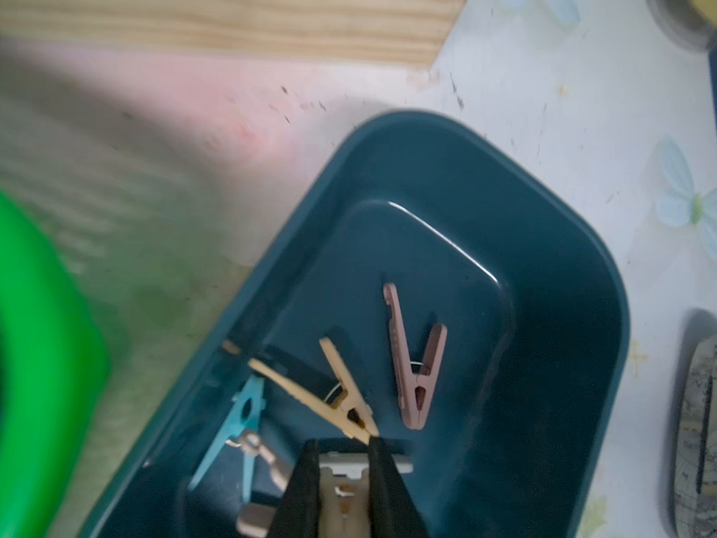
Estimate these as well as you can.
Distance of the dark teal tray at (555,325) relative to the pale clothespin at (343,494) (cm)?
15.9cm
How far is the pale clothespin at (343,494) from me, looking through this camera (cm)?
7.6cm
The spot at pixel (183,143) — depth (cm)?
17.8cm
